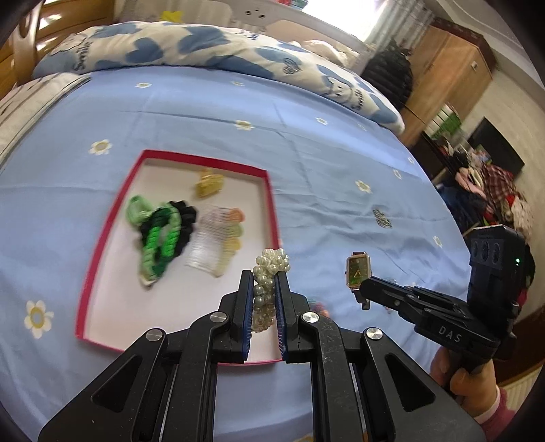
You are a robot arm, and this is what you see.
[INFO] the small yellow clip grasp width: 1.5 inches
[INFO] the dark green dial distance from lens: 7.6 inches
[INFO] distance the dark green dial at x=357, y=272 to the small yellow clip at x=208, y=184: 8.9 inches
